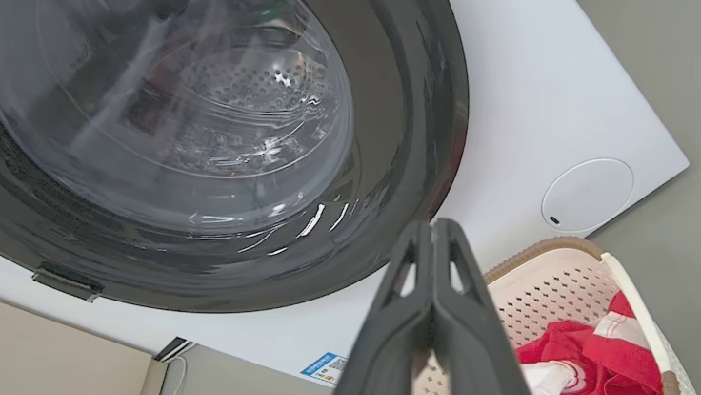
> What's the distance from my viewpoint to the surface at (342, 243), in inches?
The surface at (342, 243) sits about 20.1 inches away.
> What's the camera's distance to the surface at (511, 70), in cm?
Looks like 40.4 centimetres.
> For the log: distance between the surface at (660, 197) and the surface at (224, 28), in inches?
Looks like 20.5 inches.
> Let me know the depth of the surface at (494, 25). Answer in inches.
Looks like 14.8 inches.
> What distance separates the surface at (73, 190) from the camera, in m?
Looks like 0.501 metres.
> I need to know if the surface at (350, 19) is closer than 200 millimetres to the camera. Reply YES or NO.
NO
